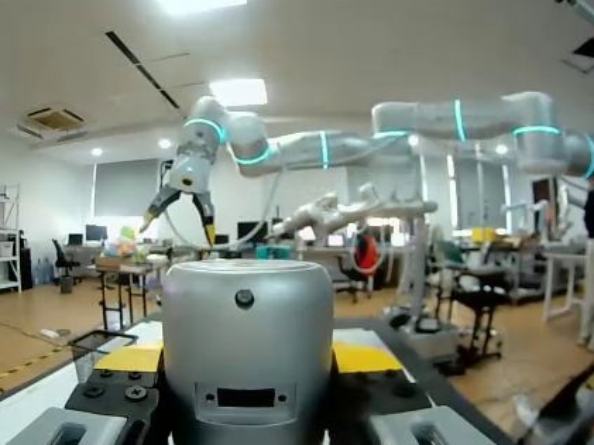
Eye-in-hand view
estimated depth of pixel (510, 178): 4.43 metres
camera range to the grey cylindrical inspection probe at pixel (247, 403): 0.07 metres
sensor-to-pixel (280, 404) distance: 0.07 metres
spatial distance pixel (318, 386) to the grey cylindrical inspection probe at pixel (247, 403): 0.02 metres
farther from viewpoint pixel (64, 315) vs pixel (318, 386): pixel (64, 315)
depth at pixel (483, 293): 2.14 metres
